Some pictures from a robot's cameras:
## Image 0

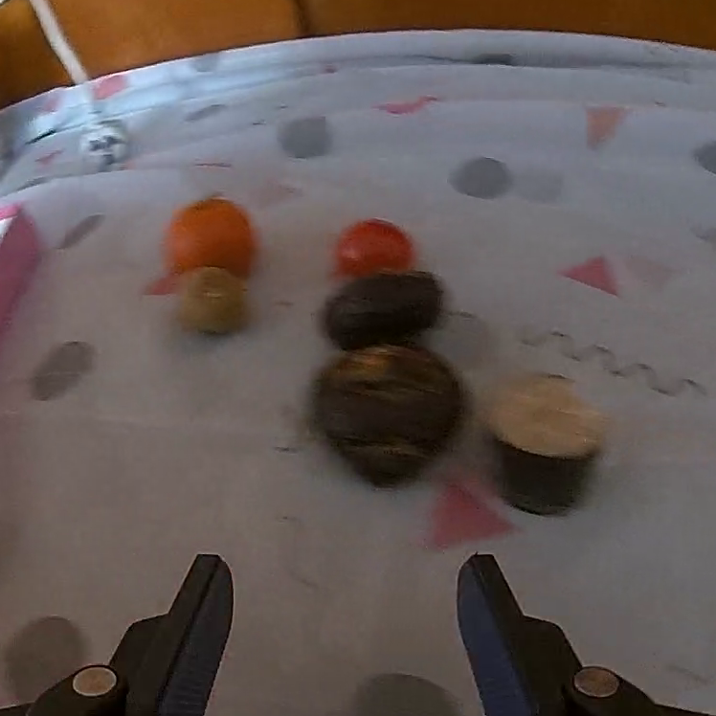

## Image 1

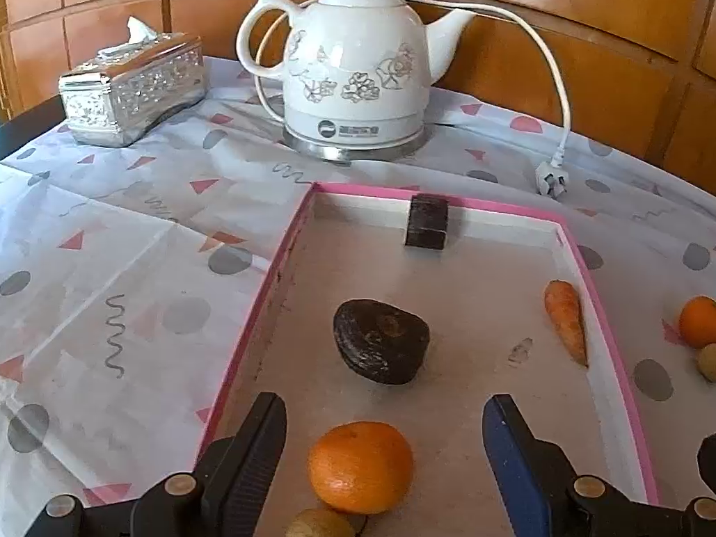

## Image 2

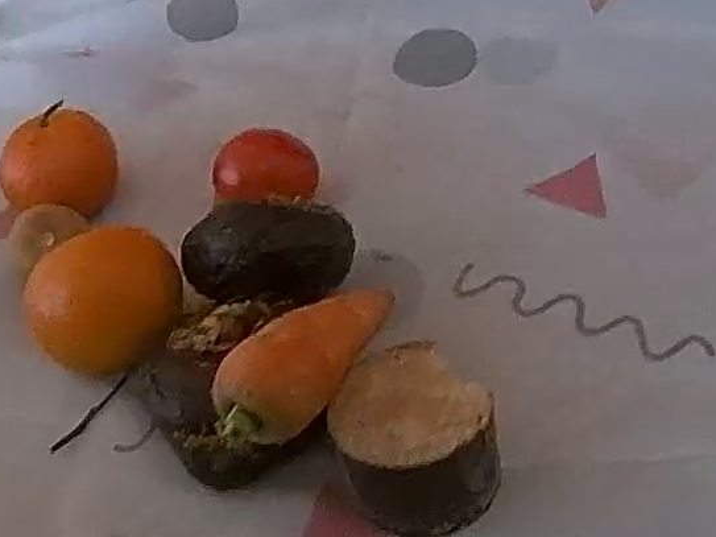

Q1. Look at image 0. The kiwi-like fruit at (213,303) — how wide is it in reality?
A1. Probably around 0.027 m.

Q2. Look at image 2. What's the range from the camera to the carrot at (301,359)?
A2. About 0.151 m.

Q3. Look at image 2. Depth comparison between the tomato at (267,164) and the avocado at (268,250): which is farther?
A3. The tomato.

